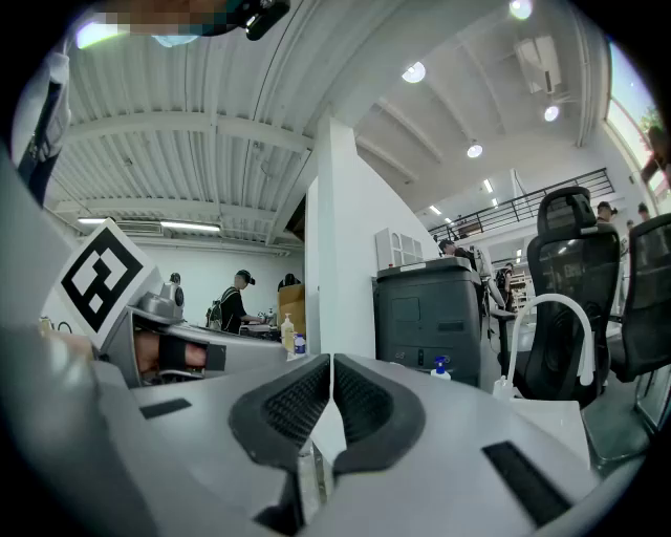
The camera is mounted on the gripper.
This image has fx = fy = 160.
Operator: What's the range from the camera to pixel (350,150) in metres?
Robot: 1.01
Operator: What's the range from the camera to pixel (390,372) in metres?
Robot: 0.08
Operator: What's the range from the camera to pixel (213,155) in metres?
Robot: 1.25
